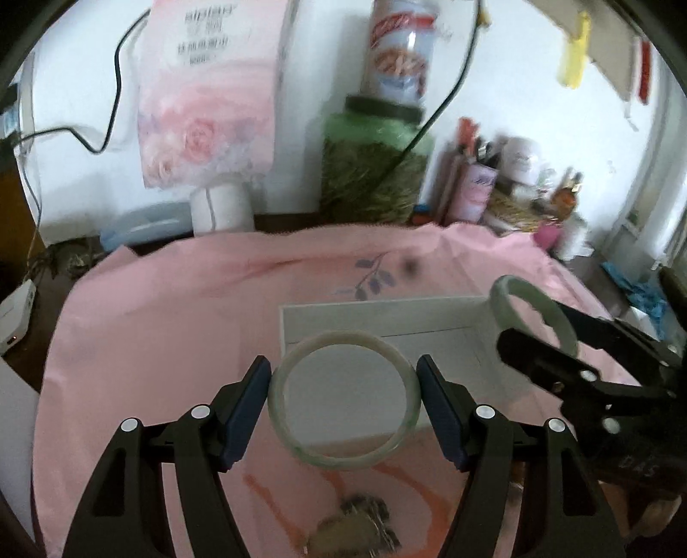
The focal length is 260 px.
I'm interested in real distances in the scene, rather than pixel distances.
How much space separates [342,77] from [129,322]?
0.344m

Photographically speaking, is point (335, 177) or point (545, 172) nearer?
point (335, 177)

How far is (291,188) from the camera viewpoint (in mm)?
329

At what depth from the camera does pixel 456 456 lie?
0.064 meters

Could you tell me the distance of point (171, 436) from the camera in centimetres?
6.3

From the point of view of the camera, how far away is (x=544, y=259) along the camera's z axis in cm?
33.4

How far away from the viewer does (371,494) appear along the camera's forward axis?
13.3 cm

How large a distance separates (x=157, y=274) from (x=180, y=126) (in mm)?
141

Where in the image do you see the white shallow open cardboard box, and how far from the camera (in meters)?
(326, 320), 0.191 meters

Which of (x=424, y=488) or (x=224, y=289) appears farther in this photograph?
(x=224, y=289)

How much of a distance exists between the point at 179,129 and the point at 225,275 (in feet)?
0.469

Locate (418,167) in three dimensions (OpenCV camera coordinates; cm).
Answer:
(7.8, -13.1, 25.0)

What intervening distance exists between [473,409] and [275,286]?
198 millimetres

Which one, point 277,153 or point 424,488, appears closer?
point 424,488

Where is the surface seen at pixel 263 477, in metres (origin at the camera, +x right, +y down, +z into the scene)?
(-0.051, 0.118, 0.131)

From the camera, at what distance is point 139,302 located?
0.201 m

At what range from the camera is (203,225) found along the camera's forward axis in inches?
9.50

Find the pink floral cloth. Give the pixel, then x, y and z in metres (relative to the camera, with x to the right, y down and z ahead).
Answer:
[163,326], at (-0.159, 0.031, 0.192)

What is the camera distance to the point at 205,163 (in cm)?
18.2
